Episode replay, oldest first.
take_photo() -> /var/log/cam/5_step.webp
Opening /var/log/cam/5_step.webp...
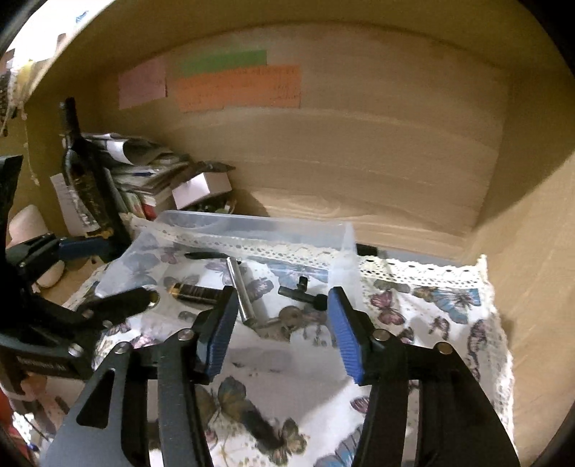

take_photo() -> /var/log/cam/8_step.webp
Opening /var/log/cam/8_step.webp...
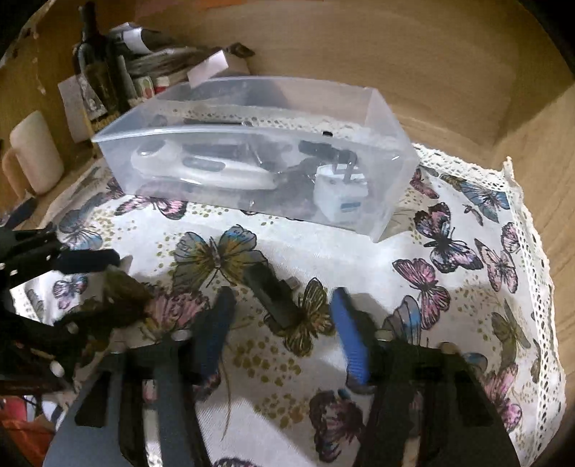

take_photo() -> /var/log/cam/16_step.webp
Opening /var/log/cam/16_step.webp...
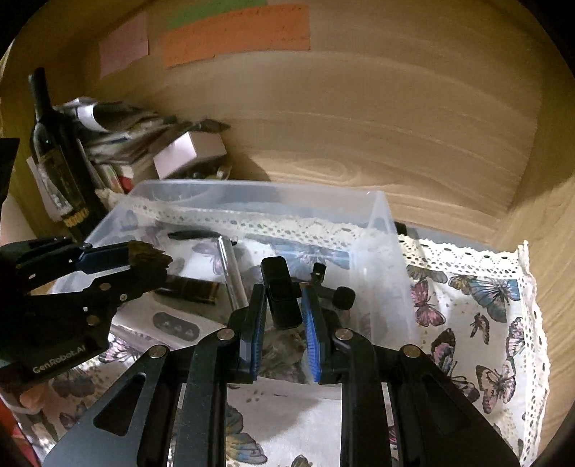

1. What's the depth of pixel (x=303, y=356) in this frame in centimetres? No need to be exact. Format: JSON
{"value_cm": 15}
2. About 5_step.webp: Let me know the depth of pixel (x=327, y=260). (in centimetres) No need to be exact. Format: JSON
{"value_cm": 30}
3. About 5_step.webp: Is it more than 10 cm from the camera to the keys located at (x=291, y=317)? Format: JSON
{"value": true}
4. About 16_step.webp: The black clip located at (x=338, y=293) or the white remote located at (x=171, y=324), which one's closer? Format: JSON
{"value": "white remote"}
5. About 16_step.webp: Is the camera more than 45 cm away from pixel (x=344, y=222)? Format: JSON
{"value": false}
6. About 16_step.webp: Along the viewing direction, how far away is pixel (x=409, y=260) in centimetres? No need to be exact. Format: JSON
{"value_cm": 22}
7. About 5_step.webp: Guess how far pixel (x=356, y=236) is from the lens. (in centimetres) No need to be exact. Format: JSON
{"value_cm": 36}
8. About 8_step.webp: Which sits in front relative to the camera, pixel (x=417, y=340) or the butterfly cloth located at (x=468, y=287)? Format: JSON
{"value": "pixel (x=417, y=340)"}
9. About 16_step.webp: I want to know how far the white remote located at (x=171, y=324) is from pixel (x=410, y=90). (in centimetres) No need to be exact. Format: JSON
{"value_cm": 32}
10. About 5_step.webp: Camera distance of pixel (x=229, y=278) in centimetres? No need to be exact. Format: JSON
{"value_cm": 28}
